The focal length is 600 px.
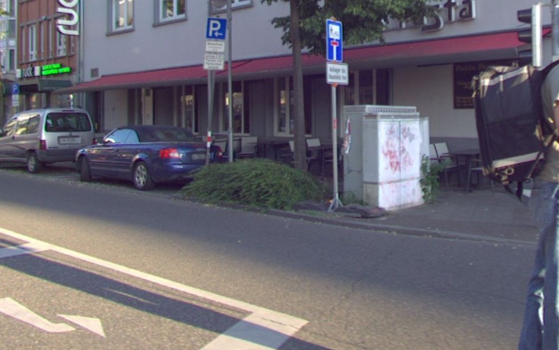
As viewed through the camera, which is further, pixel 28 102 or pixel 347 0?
pixel 28 102

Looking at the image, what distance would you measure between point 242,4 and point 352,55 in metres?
5.44

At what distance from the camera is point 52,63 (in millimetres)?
27117

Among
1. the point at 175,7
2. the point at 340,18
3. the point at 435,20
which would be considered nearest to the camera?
the point at 340,18

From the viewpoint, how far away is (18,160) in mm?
18073

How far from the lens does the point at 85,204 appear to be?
1147cm

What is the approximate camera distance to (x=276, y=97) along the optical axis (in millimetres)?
17011

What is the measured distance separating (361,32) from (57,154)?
1017 centimetres

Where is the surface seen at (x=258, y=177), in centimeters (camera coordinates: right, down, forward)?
(-34, 3, 1041)

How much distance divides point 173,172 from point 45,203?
7.84 feet

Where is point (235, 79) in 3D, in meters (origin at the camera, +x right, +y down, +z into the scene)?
(-1.08, -2.30, 14.91)

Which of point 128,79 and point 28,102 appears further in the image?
point 28,102

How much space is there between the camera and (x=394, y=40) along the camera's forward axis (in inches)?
535

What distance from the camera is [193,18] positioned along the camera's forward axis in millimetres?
19419

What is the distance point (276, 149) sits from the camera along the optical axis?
1686 cm

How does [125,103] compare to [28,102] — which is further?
[28,102]

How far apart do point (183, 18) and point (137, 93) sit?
12.6 ft

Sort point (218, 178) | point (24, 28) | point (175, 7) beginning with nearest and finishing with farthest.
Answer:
point (218, 178) < point (175, 7) < point (24, 28)

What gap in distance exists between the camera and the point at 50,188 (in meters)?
14.4

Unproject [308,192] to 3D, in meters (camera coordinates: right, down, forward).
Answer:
(0.50, 0.27, 10.02)

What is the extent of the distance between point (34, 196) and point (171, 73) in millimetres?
7841

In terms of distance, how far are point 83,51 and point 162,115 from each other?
21.5 feet

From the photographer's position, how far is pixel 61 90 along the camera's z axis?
25.5 metres
